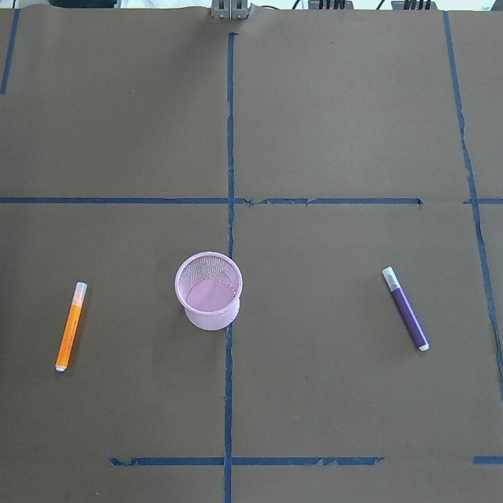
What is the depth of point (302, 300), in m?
0.84
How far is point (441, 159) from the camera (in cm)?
93.1
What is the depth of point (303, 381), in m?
0.80
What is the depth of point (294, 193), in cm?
89.9
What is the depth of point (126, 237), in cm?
87.3
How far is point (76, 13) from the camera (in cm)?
103.7
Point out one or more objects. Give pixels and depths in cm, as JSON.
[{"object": "orange highlighter pen", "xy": [67, 341], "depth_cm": 80.5}, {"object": "purple highlighter pen", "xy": [404, 308], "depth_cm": 82.6}, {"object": "aluminium frame post", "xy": [229, 1], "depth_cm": 99.6}]
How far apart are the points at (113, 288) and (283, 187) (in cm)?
31.7
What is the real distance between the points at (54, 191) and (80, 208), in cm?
5.3
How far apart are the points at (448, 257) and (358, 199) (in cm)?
16.8
